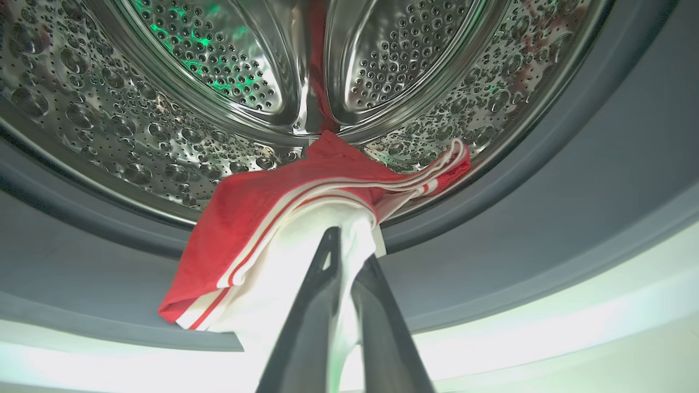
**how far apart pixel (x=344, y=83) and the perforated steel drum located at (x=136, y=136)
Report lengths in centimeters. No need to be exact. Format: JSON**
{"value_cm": 29}

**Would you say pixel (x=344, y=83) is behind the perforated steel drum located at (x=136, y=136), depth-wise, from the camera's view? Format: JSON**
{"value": true}

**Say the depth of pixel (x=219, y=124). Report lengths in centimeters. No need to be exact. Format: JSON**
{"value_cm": 42}

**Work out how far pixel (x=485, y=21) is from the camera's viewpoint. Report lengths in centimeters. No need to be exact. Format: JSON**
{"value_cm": 34}

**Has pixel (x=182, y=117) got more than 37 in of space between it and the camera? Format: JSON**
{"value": false}

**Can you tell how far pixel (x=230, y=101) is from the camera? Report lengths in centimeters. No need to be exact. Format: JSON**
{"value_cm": 43}

